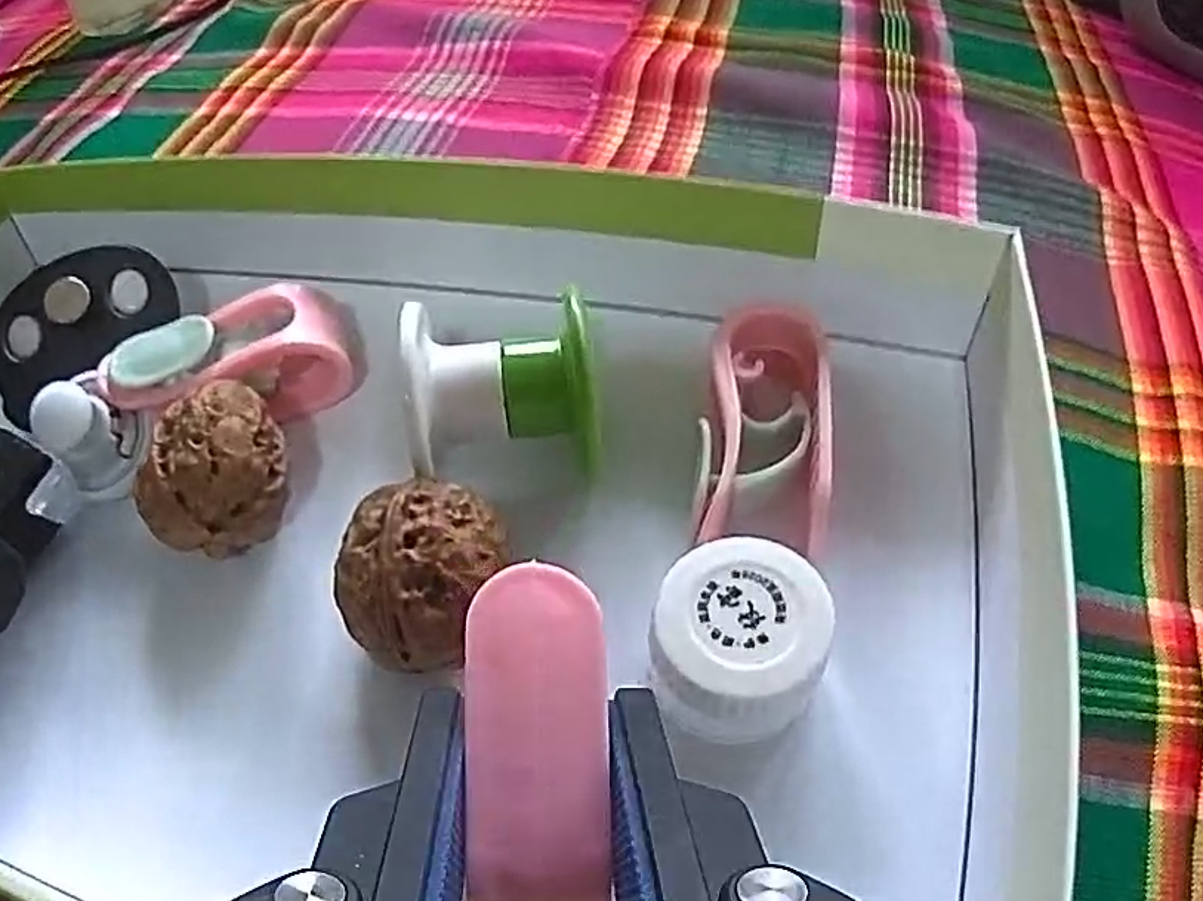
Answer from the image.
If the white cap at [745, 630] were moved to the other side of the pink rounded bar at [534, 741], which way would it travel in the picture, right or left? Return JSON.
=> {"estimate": "left"}
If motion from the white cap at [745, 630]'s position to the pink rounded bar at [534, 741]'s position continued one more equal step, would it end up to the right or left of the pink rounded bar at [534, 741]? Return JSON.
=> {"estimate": "left"}
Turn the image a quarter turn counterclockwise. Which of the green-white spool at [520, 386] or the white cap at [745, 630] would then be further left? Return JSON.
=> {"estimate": "the green-white spool"}
